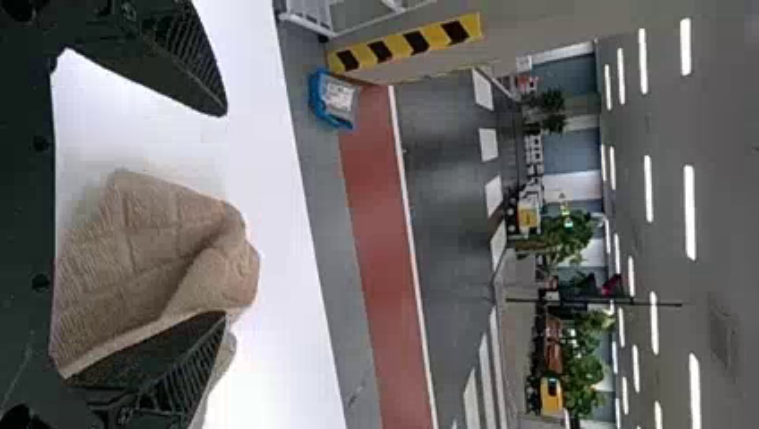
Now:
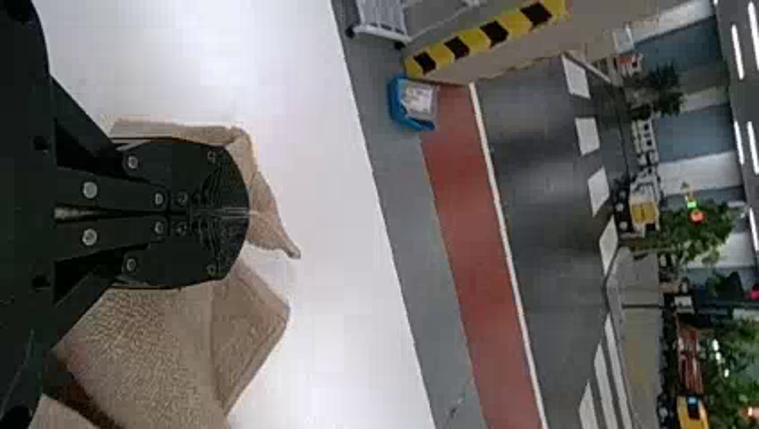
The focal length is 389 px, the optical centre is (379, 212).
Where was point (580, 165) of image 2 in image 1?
[480, 171]
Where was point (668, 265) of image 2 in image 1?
[543, 264]
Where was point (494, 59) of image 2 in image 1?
[414, 67]
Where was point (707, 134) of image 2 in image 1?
[581, 153]
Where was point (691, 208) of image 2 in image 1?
[565, 216]
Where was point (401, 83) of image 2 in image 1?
[323, 77]
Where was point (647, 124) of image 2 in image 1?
[537, 139]
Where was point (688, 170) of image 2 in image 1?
[565, 183]
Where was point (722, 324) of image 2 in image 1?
[579, 315]
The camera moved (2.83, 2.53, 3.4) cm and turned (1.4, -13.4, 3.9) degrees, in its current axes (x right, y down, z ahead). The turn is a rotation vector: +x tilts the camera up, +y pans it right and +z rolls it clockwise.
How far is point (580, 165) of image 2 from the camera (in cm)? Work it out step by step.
Same point in image 1: (480, 171)
Lens distortion: small
Corrected for the turn = (480, 171) rotated by (-1.4, 13.4, -3.9) degrees = (582, 167)
Disparity in x = 582 − 580 = 2 px, too small to triangulate
Depth by eye ≈ 565.9 cm
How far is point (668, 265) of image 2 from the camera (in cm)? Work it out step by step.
Same point in image 1: (543, 264)
Lens distortion: small
Corrected for the turn = (543, 264) rotated by (-1.4, 13.4, -3.9) degrees = (669, 266)
Disparity in x = 669 − 668 = 1 px, too small to triangulate
Depth by eye ≈ 852.2 cm
